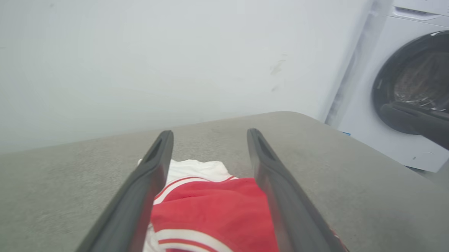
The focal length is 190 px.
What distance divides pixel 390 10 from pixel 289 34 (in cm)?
55.7

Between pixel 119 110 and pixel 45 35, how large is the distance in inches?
9.59

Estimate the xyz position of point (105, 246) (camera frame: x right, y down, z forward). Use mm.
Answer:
(-34, 35, 52)

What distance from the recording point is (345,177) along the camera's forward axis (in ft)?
1.18

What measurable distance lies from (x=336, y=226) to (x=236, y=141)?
0.23 metres

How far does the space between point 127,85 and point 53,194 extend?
1.183ft

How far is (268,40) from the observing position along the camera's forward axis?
70.5cm

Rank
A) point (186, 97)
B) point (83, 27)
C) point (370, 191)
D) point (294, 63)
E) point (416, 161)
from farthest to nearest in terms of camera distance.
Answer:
1. point (416, 161)
2. point (294, 63)
3. point (186, 97)
4. point (83, 27)
5. point (370, 191)

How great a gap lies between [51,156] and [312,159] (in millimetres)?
493

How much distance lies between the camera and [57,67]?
1.401 ft

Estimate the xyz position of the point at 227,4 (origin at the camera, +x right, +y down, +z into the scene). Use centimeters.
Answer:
(0.8, -38.1, 57.2)

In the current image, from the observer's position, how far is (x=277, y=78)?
0.81 m

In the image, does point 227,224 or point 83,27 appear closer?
point 227,224

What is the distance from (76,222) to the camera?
20.8cm

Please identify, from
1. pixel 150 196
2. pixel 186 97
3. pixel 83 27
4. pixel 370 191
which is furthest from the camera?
pixel 186 97

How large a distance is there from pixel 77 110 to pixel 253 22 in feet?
2.01

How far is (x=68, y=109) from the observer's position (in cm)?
47.6

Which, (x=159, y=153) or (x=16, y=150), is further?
(x=16, y=150)

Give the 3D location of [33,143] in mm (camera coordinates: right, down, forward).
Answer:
(-510, 49, 467)

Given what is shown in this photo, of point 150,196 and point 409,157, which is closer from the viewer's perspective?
point 150,196

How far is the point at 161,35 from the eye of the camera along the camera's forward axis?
51.6 centimetres

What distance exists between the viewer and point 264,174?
80 mm

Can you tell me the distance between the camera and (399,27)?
0.87 m
